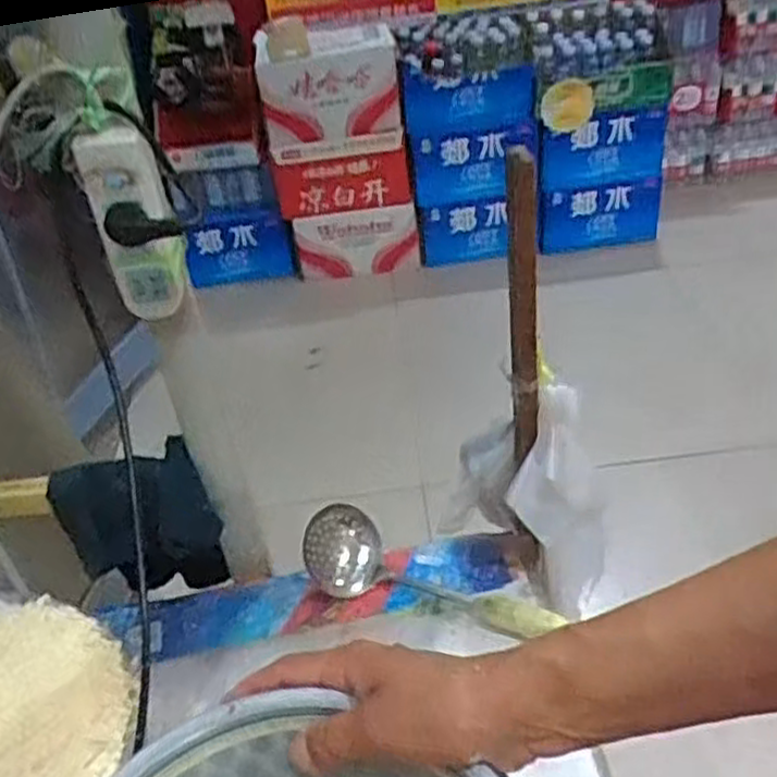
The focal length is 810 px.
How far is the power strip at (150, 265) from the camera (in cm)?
69.9
